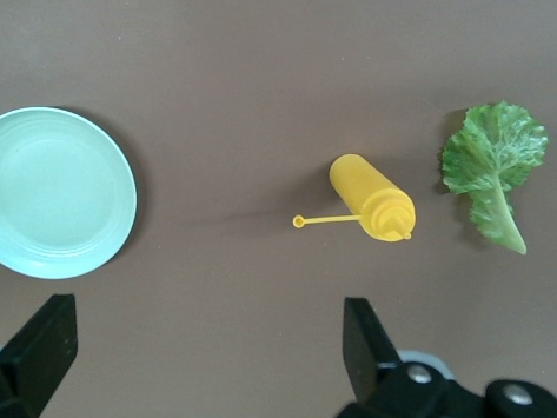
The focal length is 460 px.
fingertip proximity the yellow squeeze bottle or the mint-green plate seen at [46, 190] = yellow squeeze bottle
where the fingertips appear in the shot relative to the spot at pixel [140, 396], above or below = above
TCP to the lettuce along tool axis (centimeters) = 34.0
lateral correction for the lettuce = right
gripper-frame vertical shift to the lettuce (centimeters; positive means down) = -0.3
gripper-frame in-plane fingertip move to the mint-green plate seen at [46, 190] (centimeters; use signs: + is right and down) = -21.3, 3.7
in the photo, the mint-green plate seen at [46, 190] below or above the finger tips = above
